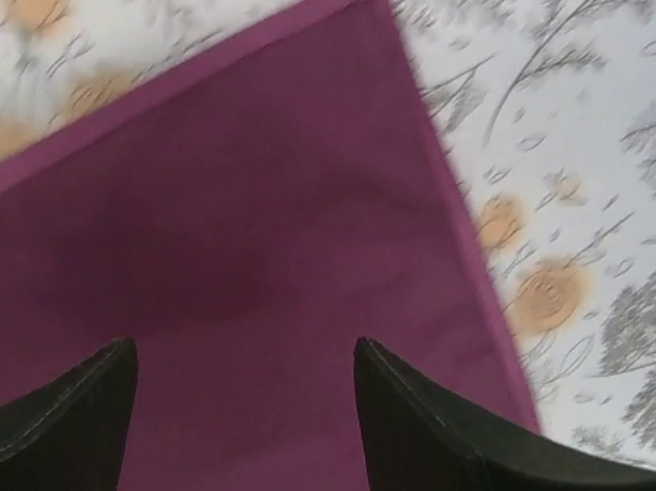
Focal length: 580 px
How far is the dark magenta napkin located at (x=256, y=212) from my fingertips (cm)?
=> 6.1
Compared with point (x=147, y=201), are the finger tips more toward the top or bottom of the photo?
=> bottom
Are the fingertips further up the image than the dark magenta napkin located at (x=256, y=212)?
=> no
